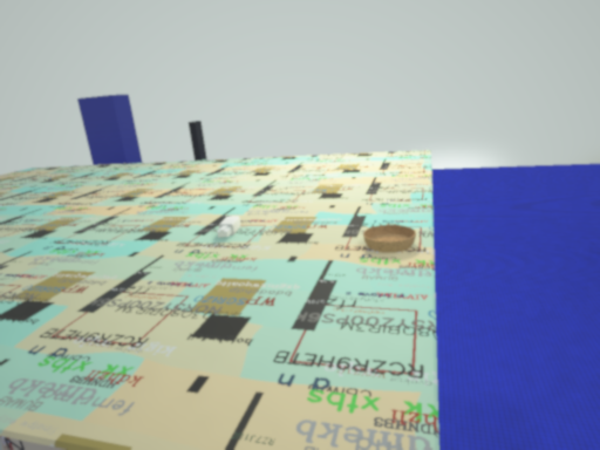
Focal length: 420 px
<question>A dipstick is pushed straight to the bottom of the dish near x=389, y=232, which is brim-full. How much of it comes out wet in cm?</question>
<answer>0.9</answer>
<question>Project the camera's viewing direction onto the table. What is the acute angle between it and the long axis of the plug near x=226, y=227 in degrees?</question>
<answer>9</answer>
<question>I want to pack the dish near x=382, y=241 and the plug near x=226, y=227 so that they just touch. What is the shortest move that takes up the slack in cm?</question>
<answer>15.2</answer>
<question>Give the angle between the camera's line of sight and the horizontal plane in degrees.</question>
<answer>18</answer>
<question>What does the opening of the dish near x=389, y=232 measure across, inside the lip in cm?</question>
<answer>4.8</answer>
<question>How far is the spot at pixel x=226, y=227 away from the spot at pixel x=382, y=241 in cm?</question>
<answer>18.2</answer>
